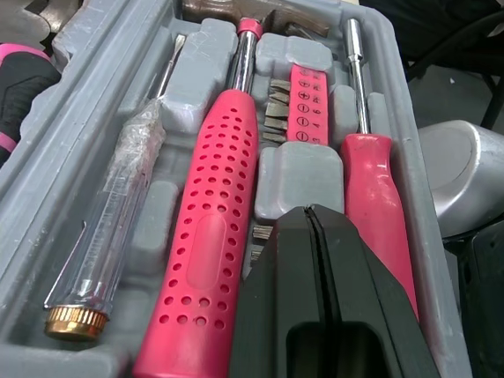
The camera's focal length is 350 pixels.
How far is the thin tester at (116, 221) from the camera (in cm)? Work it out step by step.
Real size ≈ 6.8 cm
Edges: (64, 338), (161, 124)
Size in the image = √((161 − 64)² + (338 − 124)²) = 235 px
Distance from the camera = focal length × real size / size in the image = 350 × 6.8 / 235 = 10.1 cm
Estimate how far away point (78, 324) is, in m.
0.078
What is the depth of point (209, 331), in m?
0.080
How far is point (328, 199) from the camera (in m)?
0.108
